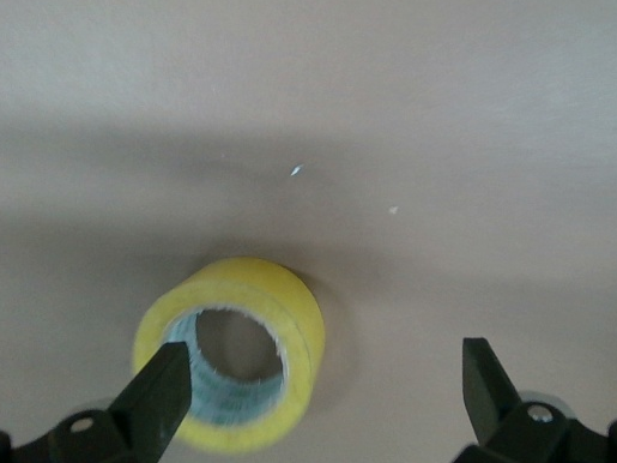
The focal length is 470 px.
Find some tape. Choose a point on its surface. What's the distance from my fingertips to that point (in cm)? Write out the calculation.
Where the fingertips would meet: at (327, 348), depth ≈ 16.4 cm
Tape: at (236, 416), depth ≈ 27.0 cm
Ahead = object depth − fingertip depth = 27.0 − 16.4 = 10.6 cm
Right of the fingertips ≈ -6.0 cm
Down from the fingertips ≈ 7.9 cm
Distance = √(ahead² + right² + down²) = √(10.6² + (-6.0)² + 7.9²) = 14.5 cm
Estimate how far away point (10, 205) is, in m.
0.32
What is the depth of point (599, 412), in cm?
29.8
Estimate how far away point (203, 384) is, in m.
0.29
